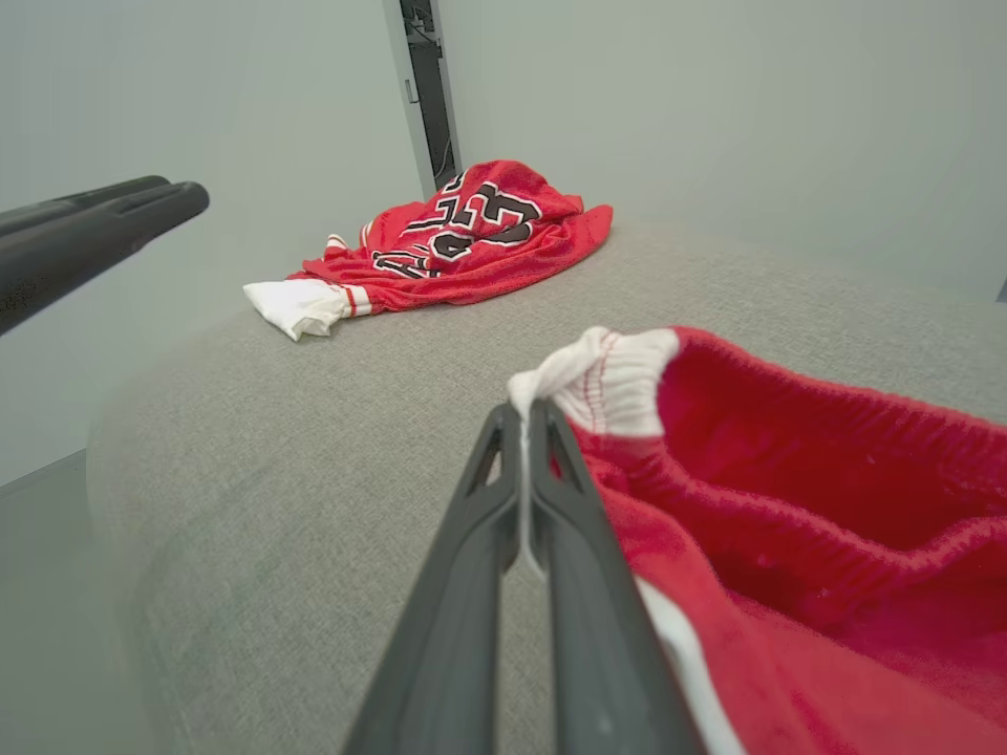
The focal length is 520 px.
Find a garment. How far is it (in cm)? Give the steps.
Pixel: (461, 247)
Endpoints: (285, 331), (564, 195)
Size in the image = sqrt((564 - 285)^2 + (331 - 195)^2) = 310 px
True size ≈ 24.4 cm
Distance = focal length * true size / size in the image = 520 * 24.4 / 310 = 40.9 cm
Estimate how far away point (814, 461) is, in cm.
15.4
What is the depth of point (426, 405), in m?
0.291
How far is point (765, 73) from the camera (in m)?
0.612
